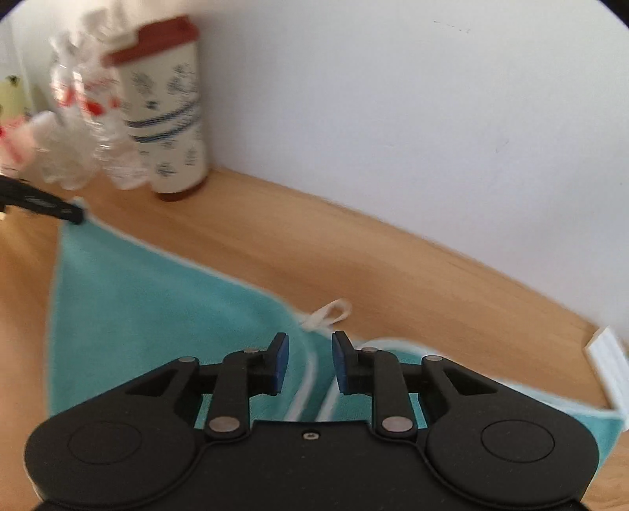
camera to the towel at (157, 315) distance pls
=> approximately 8.9 in
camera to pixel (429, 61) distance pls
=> approximately 6.5 in
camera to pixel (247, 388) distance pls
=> approximately 2.9 in
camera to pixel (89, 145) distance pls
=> approximately 12.3 in
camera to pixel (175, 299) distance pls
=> approximately 9.3 in
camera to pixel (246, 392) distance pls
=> approximately 2.8 in
